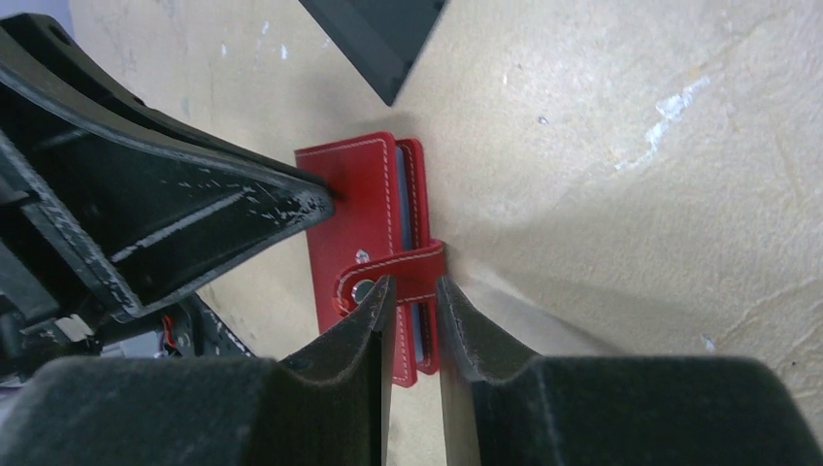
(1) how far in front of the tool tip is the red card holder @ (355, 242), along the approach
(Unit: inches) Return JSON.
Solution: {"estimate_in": 1.3}
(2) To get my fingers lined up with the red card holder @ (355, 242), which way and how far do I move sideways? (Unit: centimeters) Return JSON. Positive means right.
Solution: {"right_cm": -2.6}
